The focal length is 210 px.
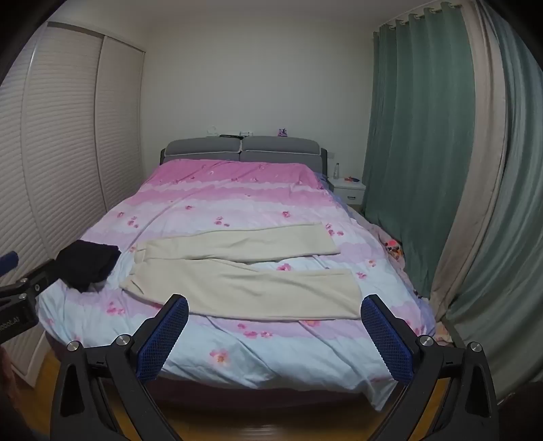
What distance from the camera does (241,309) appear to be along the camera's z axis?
0.65m

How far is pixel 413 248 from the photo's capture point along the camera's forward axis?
1.55m

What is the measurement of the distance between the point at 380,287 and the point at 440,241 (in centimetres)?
97.0

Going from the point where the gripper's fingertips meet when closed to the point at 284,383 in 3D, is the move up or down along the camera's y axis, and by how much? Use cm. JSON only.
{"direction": "down", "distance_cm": 38.2}

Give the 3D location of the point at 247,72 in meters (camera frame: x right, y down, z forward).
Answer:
(-0.321, -1.896, 1.912)

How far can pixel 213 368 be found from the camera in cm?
45.8

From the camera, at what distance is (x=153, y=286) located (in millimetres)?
667

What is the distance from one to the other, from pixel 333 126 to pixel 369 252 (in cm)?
196.1

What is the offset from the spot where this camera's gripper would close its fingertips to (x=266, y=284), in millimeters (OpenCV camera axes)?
(-31, 147, 599)

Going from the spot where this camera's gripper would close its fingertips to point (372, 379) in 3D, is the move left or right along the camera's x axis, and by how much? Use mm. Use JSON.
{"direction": "right", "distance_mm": 283}

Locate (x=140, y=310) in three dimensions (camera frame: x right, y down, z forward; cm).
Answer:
(-47.2, 27.2, 58.7)

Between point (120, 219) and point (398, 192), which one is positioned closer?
point (120, 219)

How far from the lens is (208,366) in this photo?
1.503 feet

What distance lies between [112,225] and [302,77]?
2419 mm

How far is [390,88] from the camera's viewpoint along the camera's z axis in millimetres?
1542

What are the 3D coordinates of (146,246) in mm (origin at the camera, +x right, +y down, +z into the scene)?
(-592, 61, 837)

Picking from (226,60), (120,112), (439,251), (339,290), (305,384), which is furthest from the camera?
(226,60)

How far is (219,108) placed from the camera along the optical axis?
2.11 meters

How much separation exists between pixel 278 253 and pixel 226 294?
30.0 cm

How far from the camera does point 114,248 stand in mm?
754

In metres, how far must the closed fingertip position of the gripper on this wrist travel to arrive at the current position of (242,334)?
0.51

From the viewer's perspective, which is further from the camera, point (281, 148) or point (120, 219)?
point (281, 148)

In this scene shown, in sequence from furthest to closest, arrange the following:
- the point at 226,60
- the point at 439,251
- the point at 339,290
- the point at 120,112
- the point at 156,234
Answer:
the point at 226,60, the point at 120,112, the point at 439,251, the point at 156,234, the point at 339,290

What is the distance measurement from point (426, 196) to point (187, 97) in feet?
8.98

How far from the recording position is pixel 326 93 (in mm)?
2042

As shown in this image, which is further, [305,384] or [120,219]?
[120,219]

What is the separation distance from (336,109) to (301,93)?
1.531 feet
